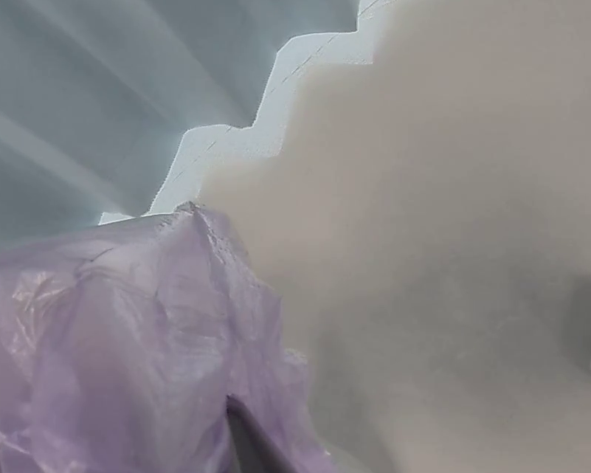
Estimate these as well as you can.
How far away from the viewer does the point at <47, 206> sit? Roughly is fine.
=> 53 centimeters
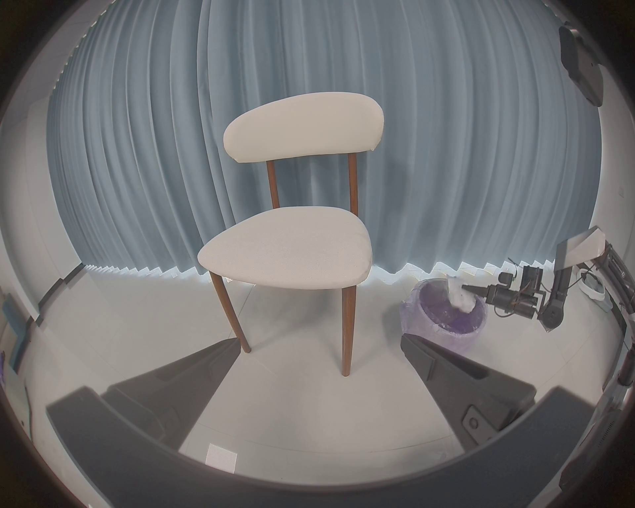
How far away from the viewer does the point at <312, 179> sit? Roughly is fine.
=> 68 centimeters
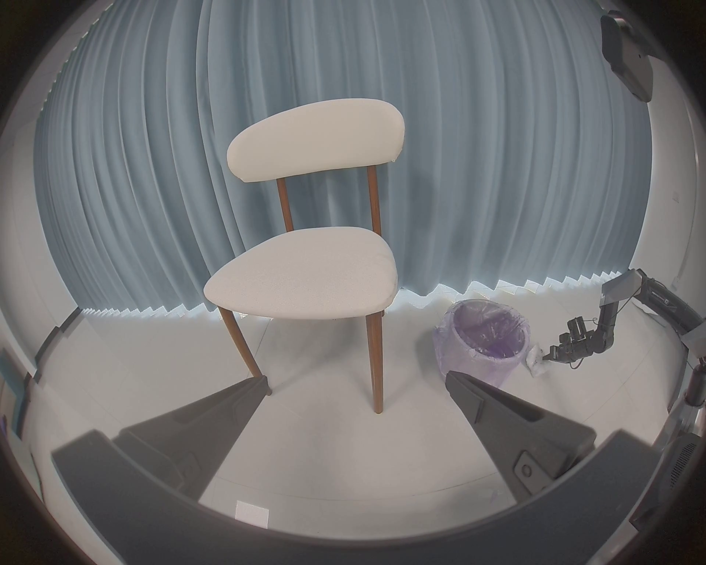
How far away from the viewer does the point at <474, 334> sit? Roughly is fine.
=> 58 centimeters
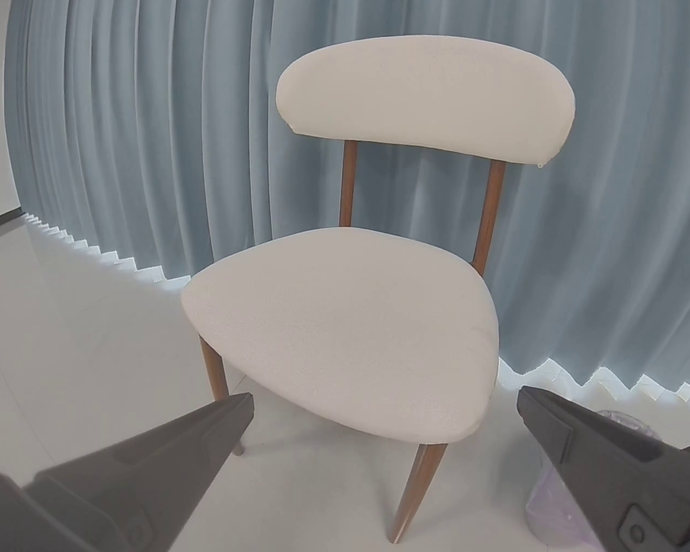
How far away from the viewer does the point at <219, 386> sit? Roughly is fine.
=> 44 centimeters
